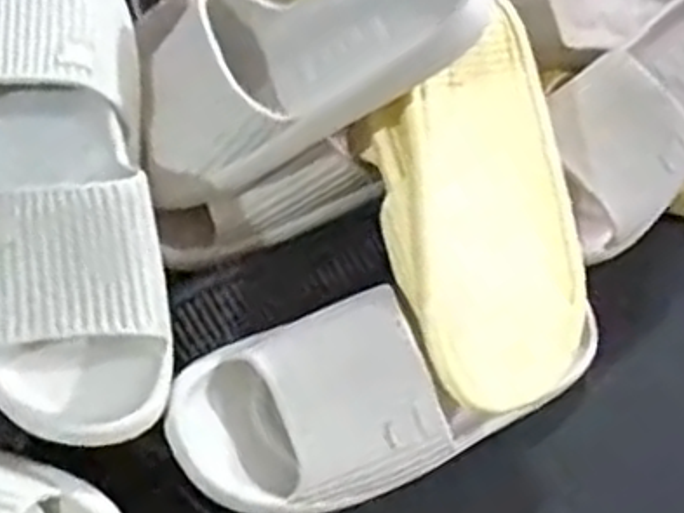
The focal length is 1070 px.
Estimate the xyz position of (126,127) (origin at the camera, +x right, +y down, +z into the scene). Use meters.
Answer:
(-0.128, -0.076, 0.629)

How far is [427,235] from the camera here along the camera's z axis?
618 millimetres

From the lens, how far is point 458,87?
2.056 feet

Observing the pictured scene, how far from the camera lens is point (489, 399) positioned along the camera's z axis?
2.026ft

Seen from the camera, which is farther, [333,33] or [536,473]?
[536,473]

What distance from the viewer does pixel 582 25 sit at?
0.83m

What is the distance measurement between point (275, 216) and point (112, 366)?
147 mm

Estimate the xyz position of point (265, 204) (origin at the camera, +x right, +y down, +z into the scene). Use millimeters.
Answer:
(-48, -32, 663)

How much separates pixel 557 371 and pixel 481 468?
3.51 inches

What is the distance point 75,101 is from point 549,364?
1.045 feet

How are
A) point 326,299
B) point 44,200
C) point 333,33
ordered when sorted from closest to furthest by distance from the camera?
point 44,200 → point 333,33 → point 326,299

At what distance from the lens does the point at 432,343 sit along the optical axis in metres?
0.61

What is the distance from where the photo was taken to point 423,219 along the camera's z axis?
2.032 feet

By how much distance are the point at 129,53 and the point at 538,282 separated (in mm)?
283

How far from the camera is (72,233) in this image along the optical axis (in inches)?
21.92

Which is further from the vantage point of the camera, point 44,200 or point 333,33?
point 333,33

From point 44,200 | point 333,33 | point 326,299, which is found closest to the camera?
point 44,200

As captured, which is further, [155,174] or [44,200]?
[155,174]

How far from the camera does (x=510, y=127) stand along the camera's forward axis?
25.26 inches

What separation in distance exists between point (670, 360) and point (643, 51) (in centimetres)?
21.5

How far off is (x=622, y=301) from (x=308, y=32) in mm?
295

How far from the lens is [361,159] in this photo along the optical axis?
668 millimetres

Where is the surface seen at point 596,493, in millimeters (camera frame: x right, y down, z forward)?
(165, 155, 702)
